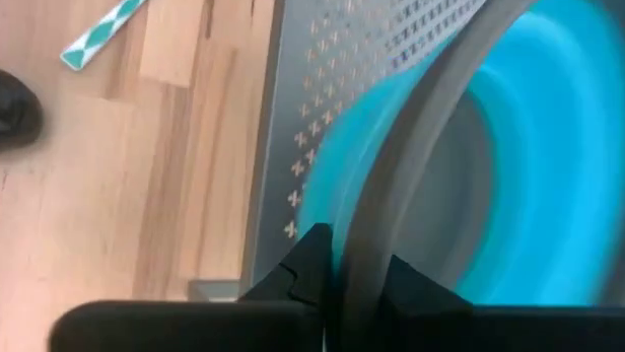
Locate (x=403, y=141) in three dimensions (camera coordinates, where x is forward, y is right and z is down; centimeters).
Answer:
(7.0, 1.9, -0.7)

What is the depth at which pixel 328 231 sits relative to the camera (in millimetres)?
98

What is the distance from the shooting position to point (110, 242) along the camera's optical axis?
0.846 ft

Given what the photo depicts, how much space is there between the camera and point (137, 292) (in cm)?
26.6

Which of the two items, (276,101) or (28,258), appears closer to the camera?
(276,101)

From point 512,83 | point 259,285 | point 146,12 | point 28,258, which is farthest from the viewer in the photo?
point 146,12

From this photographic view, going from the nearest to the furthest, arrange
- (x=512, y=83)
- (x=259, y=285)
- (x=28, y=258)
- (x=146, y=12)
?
(x=259, y=285), (x=512, y=83), (x=28, y=258), (x=146, y=12)

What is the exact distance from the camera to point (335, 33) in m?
0.191

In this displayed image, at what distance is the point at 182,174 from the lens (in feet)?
0.949

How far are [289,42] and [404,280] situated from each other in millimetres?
146

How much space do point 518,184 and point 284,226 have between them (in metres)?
0.123

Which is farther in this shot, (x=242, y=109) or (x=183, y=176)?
(x=242, y=109)

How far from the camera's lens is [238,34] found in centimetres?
32.3

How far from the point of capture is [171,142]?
286mm

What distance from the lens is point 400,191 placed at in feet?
0.227

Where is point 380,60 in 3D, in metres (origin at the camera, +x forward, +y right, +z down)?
(0.208, 0.043, -0.073)

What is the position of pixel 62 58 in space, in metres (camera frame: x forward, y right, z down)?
(0.241, -0.187, -0.088)

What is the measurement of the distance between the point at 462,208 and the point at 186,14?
0.930 ft

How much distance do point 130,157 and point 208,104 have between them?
0.082m

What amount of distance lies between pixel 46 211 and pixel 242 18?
24.0 cm

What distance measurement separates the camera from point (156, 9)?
28.5 cm

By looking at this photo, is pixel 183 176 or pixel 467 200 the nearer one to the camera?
pixel 467 200

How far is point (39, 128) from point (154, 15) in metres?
0.134
